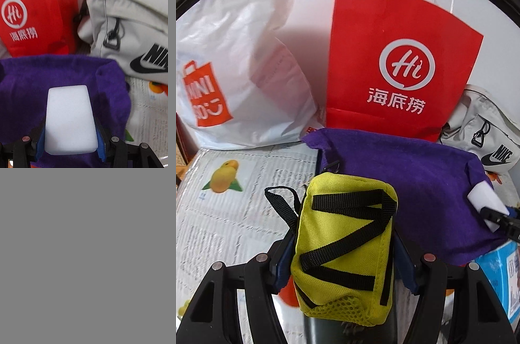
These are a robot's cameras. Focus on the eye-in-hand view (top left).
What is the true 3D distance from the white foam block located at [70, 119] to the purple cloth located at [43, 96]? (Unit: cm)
Approximately 11.6 centimeters.
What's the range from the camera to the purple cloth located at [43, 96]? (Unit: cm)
Approximately 20.4 centimeters.
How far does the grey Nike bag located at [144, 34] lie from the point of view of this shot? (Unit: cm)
Approximately 12.2 centimeters.
